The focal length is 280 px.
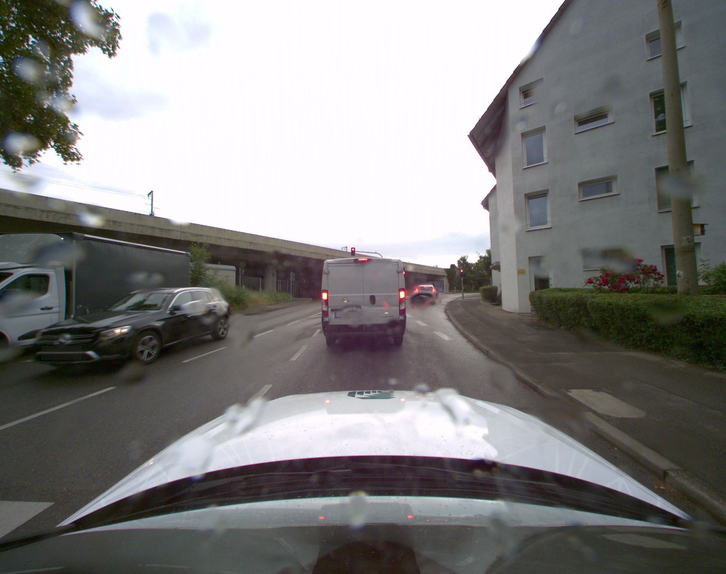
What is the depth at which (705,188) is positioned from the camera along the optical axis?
9.01m

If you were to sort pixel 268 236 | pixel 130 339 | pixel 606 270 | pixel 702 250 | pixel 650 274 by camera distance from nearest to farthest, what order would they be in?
pixel 130 339 → pixel 650 274 → pixel 606 270 → pixel 702 250 → pixel 268 236

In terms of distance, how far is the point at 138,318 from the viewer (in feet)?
20.6

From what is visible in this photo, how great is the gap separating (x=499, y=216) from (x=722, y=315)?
11998mm

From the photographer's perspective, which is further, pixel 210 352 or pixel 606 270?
pixel 606 270

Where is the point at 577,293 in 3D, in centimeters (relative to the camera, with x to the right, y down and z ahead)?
(586, 16, 767)

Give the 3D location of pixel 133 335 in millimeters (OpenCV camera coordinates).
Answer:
(-4792, 990, 6034)

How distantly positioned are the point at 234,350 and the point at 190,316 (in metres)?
1.49

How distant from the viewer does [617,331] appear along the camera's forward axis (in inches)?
238

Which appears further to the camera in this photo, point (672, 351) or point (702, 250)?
point (702, 250)

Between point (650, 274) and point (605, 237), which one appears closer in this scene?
point (650, 274)

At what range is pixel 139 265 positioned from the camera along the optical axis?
10272mm

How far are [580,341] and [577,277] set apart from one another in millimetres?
5881

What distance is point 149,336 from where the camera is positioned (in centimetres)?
635

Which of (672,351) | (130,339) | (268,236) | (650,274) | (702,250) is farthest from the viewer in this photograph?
(268,236)

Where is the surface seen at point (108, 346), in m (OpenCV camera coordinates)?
(-5.22, 1.20, 5.93)

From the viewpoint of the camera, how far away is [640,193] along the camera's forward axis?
9.93m

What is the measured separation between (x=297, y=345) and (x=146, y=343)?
3.27m

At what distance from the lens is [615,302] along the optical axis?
5.80 metres

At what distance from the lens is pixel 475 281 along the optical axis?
257 ft

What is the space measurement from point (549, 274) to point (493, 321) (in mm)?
3759

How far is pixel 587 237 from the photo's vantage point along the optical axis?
35.5 feet

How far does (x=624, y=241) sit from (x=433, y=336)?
8157 millimetres
